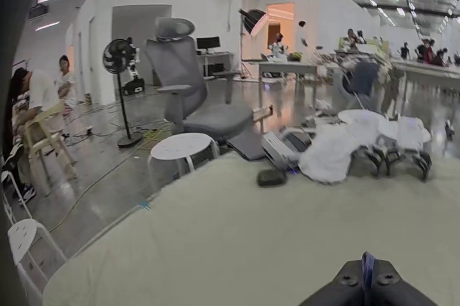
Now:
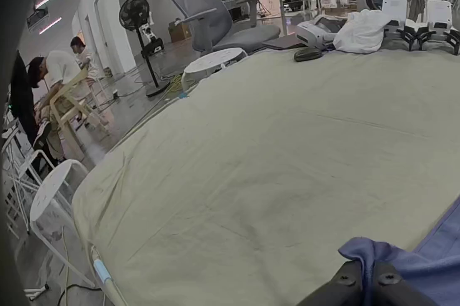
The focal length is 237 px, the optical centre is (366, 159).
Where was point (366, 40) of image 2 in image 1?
[333, 168]
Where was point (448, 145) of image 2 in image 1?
out of view
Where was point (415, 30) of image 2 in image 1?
[384, 152]
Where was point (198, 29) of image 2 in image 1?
[170, 101]
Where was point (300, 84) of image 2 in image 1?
[260, 231]
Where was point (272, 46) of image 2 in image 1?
[238, 151]
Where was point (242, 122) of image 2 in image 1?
[202, 280]
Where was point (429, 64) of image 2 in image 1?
[394, 202]
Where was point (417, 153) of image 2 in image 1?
out of view
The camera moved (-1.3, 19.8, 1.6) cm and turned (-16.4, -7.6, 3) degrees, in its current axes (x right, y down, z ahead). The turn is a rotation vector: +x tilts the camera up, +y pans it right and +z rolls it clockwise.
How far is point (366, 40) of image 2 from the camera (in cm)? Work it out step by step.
In image 1: (333, 168)
Lens distortion: too large to triangulate
Estimated depth ≈ 68.3 cm
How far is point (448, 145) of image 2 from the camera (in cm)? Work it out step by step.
In image 1: out of view, so can't triangulate
Estimated depth ≈ 33.8 cm
